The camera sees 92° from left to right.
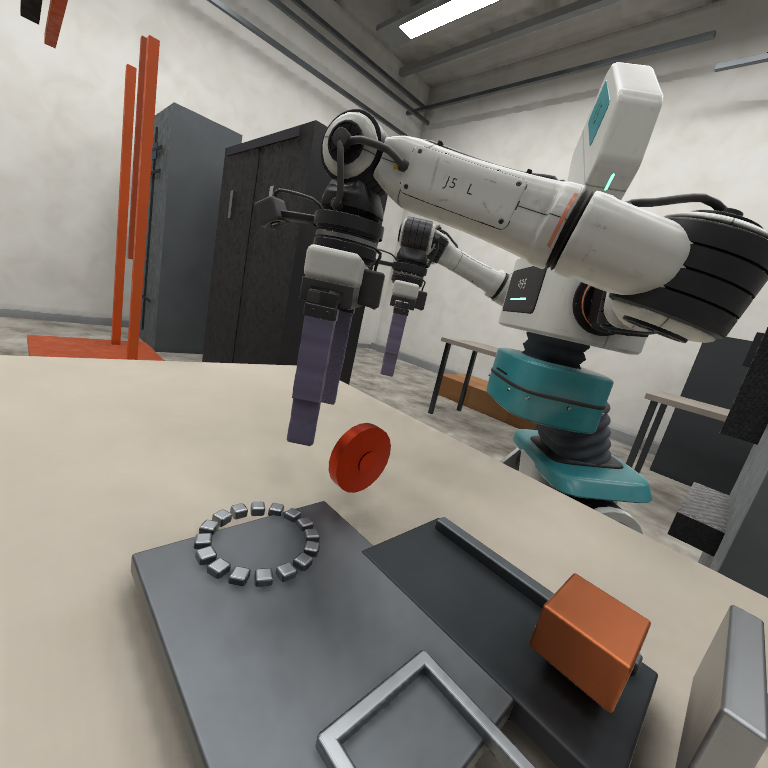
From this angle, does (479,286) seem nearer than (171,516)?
No

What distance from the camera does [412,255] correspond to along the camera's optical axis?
2.308 feet

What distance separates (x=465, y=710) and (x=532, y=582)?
0.385 ft

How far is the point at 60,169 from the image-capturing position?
3.673m

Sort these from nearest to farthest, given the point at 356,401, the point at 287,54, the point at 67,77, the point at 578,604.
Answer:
the point at 578,604 → the point at 356,401 → the point at 67,77 → the point at 287,54

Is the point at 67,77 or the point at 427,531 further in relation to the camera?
the point at 67,77

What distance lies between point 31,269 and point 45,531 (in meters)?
4.996

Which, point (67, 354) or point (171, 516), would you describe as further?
point (67, 354)

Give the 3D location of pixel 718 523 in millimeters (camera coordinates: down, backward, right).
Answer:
(422, -1116, 1011)

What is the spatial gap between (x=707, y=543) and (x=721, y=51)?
5.279m

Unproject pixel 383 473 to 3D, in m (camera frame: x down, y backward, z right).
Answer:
(0.112, -0.464, -0.001)

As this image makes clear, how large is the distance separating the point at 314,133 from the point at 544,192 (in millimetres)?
2528

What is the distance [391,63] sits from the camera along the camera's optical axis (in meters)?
5.724

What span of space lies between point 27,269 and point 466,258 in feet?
15.693

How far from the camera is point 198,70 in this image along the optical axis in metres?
4.163

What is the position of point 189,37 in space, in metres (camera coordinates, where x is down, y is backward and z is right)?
(-3.776, -4.023, -2.120)

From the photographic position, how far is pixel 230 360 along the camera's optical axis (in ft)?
10.497

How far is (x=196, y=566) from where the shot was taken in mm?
236

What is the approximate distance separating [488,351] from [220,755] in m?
3.186

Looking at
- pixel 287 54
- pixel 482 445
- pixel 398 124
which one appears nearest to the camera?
pixel 482 445

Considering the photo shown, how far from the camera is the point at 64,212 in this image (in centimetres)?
378.6

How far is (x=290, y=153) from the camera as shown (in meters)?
2.495

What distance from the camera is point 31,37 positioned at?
129.89 inches
